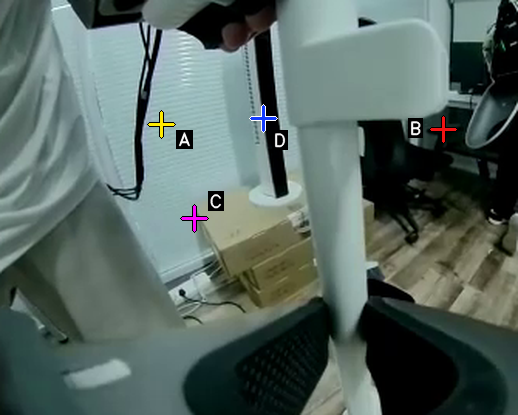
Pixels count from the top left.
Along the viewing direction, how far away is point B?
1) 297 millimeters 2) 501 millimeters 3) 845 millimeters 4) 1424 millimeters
3
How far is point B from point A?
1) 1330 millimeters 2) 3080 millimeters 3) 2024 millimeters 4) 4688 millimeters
1
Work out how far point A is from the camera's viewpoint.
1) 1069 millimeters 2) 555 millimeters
1
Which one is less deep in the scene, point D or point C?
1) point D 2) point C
1
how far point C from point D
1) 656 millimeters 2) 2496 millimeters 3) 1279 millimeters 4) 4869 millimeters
1
